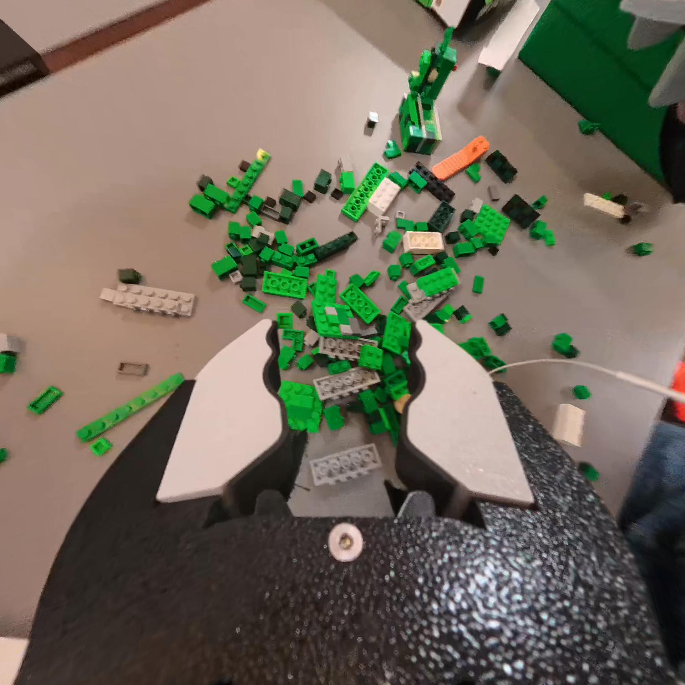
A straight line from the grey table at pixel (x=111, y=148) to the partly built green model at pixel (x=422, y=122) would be 26.1 centimeters long.
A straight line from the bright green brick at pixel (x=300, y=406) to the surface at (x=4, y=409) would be 17.4 centimeters long.
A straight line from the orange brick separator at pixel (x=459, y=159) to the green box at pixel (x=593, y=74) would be 20.0 centimeters long.
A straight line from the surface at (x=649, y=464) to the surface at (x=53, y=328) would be 53.4 centimeters long.
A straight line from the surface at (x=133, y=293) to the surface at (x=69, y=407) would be 8.1 centimeters long.
